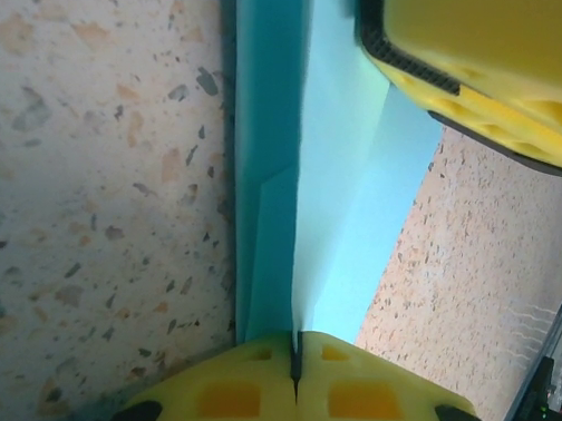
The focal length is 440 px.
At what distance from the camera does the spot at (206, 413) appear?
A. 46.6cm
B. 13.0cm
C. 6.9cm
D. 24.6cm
C
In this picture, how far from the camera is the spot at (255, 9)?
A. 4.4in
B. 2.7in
B
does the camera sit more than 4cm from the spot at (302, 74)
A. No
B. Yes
B
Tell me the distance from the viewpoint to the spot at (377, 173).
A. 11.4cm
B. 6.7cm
A
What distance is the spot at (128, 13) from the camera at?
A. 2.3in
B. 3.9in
A
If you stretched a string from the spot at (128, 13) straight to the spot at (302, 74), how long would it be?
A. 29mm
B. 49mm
A
